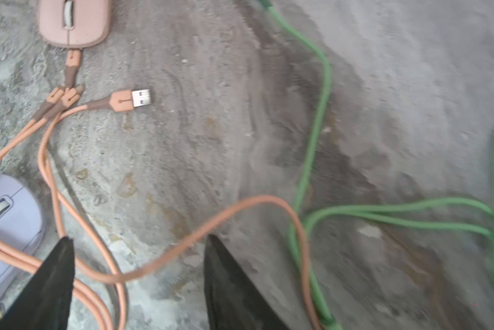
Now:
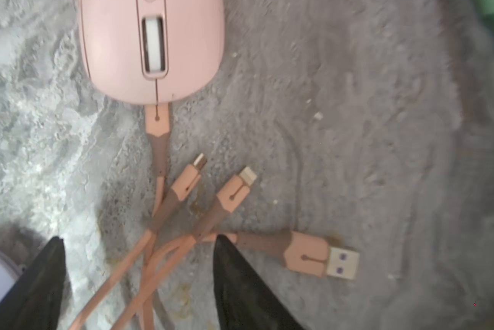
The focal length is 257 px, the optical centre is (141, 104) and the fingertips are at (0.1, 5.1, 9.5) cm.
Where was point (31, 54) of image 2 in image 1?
[19, 70]
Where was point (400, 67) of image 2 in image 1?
[221, 27]
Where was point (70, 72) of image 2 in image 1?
[43, 73]
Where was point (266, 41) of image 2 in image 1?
[148, 32]
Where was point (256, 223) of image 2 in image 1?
[164, 126]
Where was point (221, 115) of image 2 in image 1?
[132, 73]
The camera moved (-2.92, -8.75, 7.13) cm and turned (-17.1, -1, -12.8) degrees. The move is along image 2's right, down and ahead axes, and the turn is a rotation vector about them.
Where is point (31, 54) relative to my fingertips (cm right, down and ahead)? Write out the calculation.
Match in image 1: (19, 70)
Lens distortion: small
With the camera's turn undone = (19, 70) rotated by (17.1, 1, 12.8) degrees = (32, -42)
Parallax in y = -42 - 54 = -96 px
Pixels from centre = -42 - 104 = -146 px
Depth = (focal length × move down - pixels from centre × move ahead) / parallax = (257 × (-8.75) - (-146) × 7.13) / (-96) = (-2248.75 - (-1040.98)) / (-96) = -1207.77 / (-96) = 12.6 cm
Right of the camera ≈ -5.4 cm
Down from the camera ≈ -2.3 cm
Offset = (right, down, depth) - fingertips = (-5.4, -2.3, 12.6) - (0.1, 5.1, 9.5) = (-5.5, -7.4, 3.1) cm
Between the fingers? no
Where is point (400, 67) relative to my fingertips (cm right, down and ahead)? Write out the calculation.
Match in image 1: (221, 27)
Lens distortion: small
With the camera's turn undone = (221, 27) rotated by (17.1, 1, 12.8) degrees = (264, -43)
Parallax in x = 264 - 400 = -136 px
Pixels from centre = 264 - 141 = 123 px
Depth = (focal length × move right - pixels from centre × move ahead) / parallax = (257 × (-2.92) - 123 × 7.13) / (-136) = (-750.44 - 876.99) / (-136) = -1627.43 / (-136) = 12.0 cm
Right of the camera ≈ 12.2 cm
Down from the camera ≈ -1.6 cm
Offset = (right, down, depth) - fingertips = (12.2, -1.6, 12.0) - (0.1, 5.1, 9.5) = (12.1, -6.7, 2.5) cm
Between the fingers? no
